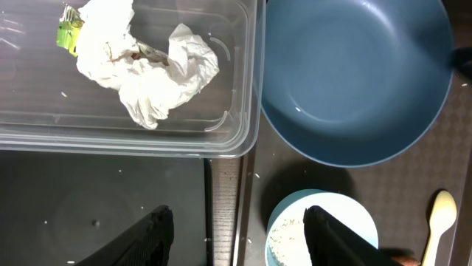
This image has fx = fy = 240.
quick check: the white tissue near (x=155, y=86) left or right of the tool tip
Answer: Left, as far as I can tell.
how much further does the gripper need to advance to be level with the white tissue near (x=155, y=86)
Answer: That'd be 0.130 m.
